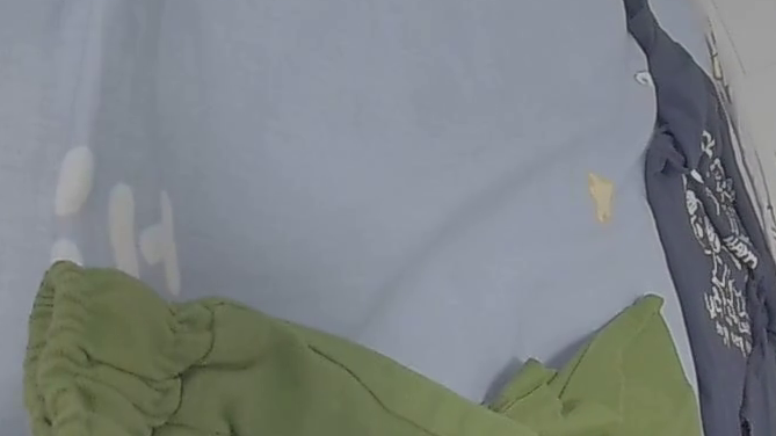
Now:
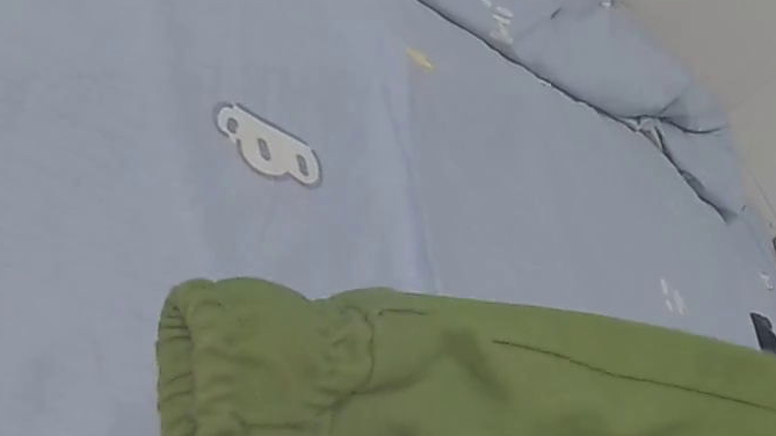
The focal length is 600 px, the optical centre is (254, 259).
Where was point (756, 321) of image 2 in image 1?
out of view
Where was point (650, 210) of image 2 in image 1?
out of view
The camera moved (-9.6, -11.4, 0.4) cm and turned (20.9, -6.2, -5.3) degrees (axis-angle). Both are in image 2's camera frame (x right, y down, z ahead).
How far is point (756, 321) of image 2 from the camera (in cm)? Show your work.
Match in image 1: out of view, so can't triangulate
Estimated depth ≈ 55.4 cm
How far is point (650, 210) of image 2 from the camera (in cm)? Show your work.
Match in image 1: out of view, so can't triangulate
Estimated depth ≈ 52.7 cm
